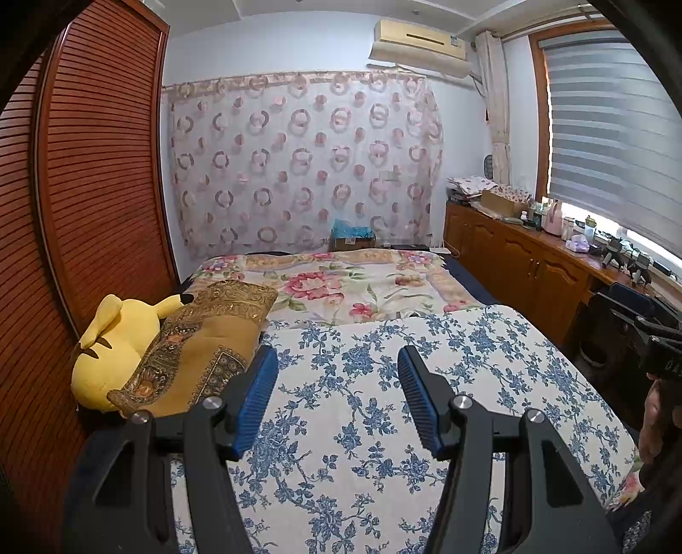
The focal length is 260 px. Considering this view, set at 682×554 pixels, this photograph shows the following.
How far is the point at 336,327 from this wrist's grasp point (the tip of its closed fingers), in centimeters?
33.2

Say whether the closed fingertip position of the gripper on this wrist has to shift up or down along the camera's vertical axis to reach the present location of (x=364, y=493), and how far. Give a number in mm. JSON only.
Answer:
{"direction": "down", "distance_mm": 179}

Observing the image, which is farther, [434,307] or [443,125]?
[443,125]

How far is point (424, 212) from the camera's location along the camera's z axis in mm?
2155

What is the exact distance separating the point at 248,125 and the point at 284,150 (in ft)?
1.199

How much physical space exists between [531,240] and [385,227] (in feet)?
4.013

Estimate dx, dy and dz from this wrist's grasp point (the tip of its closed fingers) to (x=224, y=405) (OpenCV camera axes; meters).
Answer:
(-0.036, 0.004, -0.060)

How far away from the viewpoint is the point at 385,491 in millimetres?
201

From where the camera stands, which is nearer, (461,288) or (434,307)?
(434,307)

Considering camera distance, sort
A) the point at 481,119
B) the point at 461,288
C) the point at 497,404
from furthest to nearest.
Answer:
the point at 481,119
the point at 461,288
the point at 497,404

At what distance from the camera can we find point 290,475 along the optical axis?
0.722ft

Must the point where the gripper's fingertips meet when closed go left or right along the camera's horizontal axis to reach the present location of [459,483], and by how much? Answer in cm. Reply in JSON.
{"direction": "right", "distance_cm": 2.9}

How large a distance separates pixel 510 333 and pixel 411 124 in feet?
6.567

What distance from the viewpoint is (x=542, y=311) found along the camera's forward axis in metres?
1.173

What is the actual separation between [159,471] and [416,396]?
90 mm

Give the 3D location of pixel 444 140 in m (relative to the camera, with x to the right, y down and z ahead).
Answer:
(0.935, -1.256, 1.923)

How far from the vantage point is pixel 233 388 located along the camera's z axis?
81mm

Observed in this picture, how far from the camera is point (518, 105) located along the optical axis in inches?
54.02

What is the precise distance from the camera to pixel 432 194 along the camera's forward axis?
7.010 ft

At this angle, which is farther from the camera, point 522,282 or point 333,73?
point 333,73

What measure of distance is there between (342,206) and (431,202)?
2.669 ft

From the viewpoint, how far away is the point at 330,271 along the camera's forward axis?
1333mm

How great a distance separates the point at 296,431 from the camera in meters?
0.273

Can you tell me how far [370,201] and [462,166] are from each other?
95.9cm

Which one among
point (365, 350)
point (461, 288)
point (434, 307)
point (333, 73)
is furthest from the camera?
point (333, 73)

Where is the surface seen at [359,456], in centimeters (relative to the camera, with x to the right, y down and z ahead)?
(2.3, 19.3, 24.4)

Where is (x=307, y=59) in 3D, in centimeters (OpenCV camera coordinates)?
(-24.3, -176.9, 149.6)
